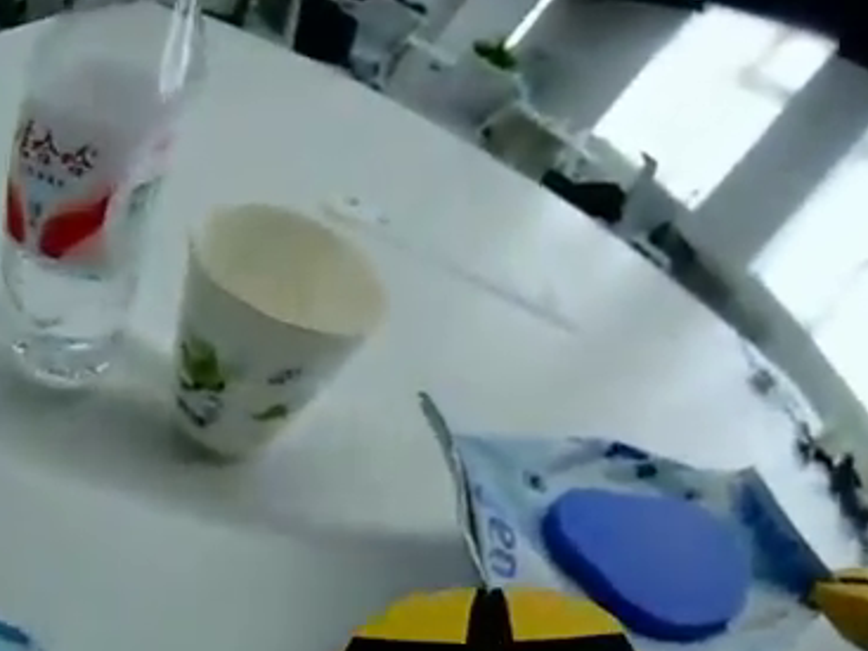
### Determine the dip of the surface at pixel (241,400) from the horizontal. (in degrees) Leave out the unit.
88

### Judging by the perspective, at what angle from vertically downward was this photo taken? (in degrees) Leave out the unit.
61

